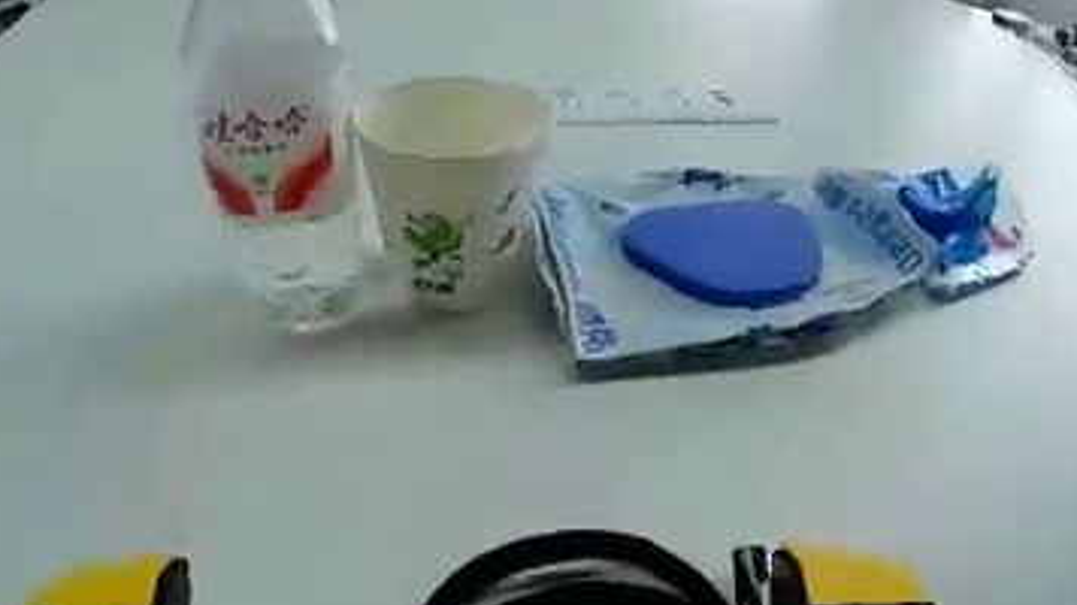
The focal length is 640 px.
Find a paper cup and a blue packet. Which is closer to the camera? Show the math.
Paper cup: pixel (452, 189), depth ≈ 21.8 cm
Blue packet: pixel (951, 216), depth ≈ 31.4 cm
Compare the depths: 21.8 < 31.4
Closer to the camera: paper cup
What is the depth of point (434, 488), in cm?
20.6
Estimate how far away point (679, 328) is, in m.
0.256
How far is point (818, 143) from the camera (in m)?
0.407
